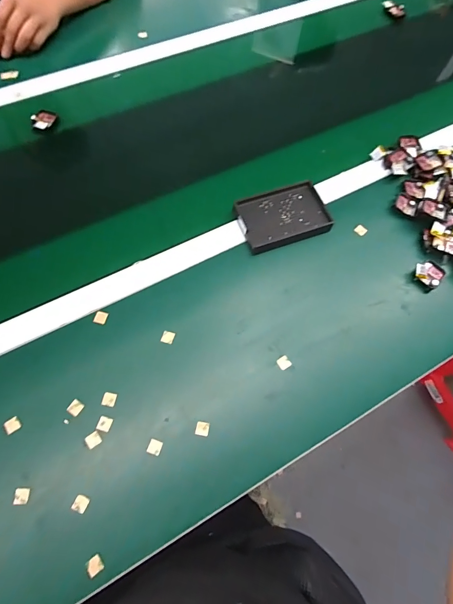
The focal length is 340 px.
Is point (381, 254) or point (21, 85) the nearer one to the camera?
point (381, 254)

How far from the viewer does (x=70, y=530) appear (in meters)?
0.382

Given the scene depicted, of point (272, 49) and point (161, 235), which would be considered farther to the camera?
point (272, 49)

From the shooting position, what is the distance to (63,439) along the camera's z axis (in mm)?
413

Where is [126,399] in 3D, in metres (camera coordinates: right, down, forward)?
(-0.129, 0.125, 0.436)

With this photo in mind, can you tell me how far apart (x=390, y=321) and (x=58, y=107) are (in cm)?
72.5

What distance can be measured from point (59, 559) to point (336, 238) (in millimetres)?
551

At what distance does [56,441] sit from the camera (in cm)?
41.2

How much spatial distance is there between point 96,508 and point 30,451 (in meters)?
0.106

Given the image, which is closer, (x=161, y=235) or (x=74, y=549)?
(x=74, y=549)

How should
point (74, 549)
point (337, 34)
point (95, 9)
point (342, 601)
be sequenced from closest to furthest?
point (74, 549) < point (342, 601) < point (95, 9) < point (337, 34)

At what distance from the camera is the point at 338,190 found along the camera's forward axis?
1.873ft

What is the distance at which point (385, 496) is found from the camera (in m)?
1.107

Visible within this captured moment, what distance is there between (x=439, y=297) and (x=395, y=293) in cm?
6.7

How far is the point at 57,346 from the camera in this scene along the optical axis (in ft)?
1.492

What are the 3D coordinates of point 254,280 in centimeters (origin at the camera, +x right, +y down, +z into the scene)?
(4.2, -3.3, 50.7)

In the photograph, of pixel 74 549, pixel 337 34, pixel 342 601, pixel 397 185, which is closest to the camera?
pixel 74 549

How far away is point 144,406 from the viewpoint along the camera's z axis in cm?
43.4

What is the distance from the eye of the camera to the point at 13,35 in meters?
0.612

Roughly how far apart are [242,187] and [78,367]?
15.13 inches

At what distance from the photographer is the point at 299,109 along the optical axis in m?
0.619

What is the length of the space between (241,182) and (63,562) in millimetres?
570

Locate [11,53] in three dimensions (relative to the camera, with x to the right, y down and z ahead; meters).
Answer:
(-0.409, -0.473, 0.637)
